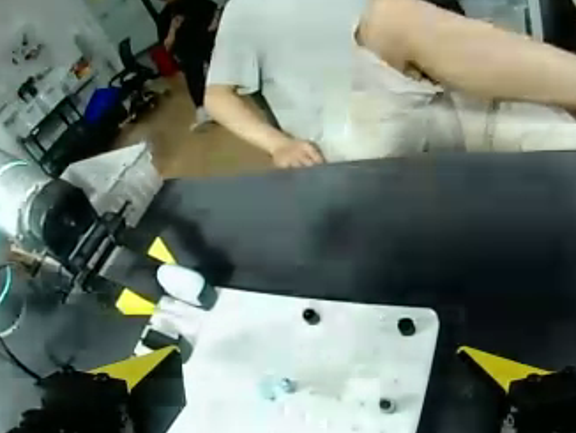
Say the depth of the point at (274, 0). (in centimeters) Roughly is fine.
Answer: 67 centimeters
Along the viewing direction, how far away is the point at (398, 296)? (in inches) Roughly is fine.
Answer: 11 inches
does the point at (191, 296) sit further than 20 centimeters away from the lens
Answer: yes
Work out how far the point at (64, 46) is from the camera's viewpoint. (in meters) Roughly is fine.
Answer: 3.56 meters
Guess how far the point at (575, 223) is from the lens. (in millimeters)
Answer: 245 millimeters
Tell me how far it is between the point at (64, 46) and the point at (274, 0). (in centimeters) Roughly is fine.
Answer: 425 centimeters
